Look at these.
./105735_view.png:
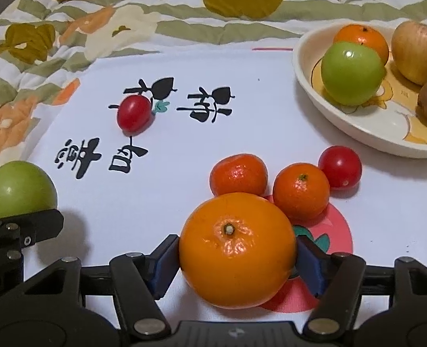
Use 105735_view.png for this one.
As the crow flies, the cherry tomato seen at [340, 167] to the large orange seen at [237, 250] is eleven centimetres.
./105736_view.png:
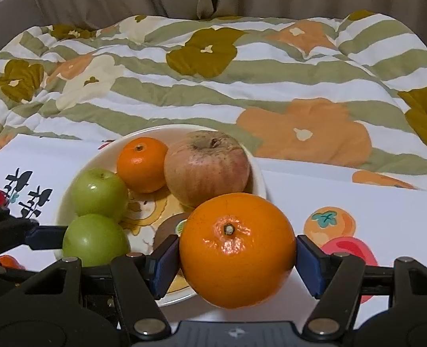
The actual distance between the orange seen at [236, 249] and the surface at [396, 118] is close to sixty centimetres.
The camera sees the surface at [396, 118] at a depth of fifty-five centimetres.
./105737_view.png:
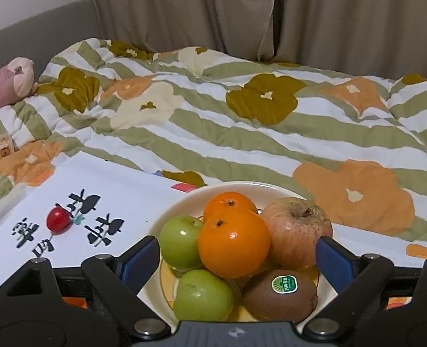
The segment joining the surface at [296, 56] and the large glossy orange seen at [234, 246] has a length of one hundred seventeen centimetres.
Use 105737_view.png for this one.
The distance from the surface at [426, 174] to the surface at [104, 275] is seventy-two centimetres.
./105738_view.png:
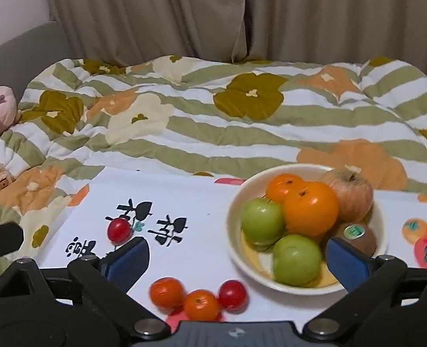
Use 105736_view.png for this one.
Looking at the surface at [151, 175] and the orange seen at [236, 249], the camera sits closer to the orange seen at [236, 249].
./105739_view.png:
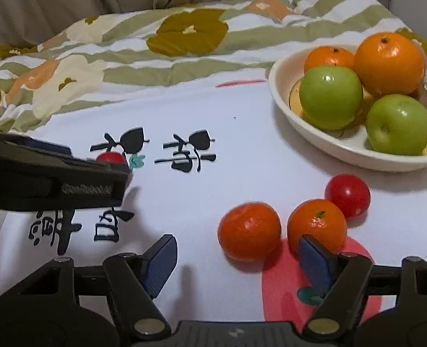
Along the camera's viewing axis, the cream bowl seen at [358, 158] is nineteen centimetres out.
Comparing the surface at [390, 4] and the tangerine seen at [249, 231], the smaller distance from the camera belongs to the tangerine seen at [249, 231].
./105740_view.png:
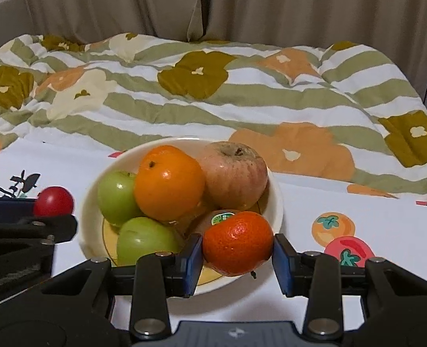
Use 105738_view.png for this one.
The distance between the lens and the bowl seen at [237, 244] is thirty-four centimetres.
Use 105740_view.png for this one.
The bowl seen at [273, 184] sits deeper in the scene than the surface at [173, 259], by eighteen centimetres.
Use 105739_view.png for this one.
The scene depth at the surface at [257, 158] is twenty-four centimetres.
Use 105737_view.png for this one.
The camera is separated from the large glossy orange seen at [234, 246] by twenty-two centimetres.
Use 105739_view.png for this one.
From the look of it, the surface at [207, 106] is thirty centimetres from the camera.
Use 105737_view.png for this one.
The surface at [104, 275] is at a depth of eight centimetres.
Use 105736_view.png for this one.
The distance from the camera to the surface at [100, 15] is one hundred thirty-five centimetres.
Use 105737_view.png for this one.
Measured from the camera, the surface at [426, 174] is fifty-six centimetres away.
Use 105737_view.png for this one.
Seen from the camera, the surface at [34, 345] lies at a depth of four centimetres.
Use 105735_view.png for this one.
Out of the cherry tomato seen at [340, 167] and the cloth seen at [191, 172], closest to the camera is the cherry tomato.
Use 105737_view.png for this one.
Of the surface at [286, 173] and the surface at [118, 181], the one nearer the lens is the surface at [118, 181].
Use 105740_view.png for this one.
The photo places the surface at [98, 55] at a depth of one hundred twenty-four centimetres.
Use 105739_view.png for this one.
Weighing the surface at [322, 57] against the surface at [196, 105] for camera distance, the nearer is the surface at [322, 57].
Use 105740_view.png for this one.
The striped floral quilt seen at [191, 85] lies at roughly eighty-nine centimetres from the camera.
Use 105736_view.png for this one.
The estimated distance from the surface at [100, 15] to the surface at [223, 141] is one hundred fifty-one centimetres.
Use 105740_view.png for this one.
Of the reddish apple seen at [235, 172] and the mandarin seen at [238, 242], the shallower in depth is the mandarin.
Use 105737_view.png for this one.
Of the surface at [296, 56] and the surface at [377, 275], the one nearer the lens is the surface at [377, 275].
